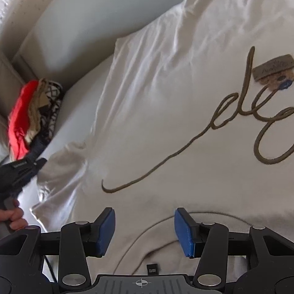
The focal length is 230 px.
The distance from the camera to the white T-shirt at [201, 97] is 24.6 cm.
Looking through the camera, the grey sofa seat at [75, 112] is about 54.3 cm away.
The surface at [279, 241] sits 7.2 cm from the camera.
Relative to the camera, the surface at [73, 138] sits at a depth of 46.3 cm.
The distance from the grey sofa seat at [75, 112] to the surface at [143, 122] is 30.1 cm.
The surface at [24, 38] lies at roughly 78.2 cm from the camera.
